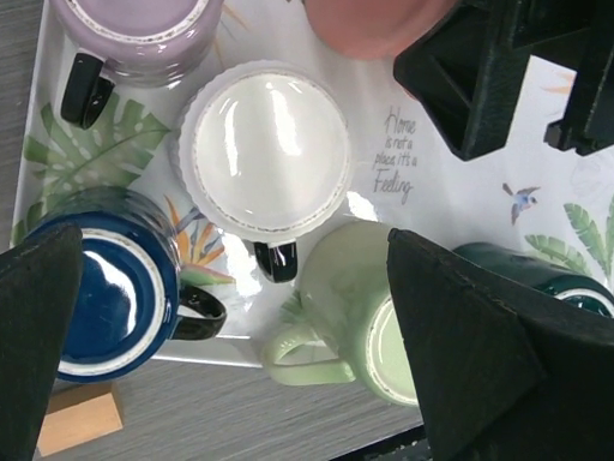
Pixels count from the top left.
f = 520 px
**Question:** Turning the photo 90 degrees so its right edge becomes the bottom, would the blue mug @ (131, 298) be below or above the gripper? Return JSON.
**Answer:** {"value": "above"}

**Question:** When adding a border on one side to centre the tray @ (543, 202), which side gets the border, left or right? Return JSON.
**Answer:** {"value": "right"}

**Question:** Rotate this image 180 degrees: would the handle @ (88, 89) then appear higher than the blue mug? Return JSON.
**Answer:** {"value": "no"}

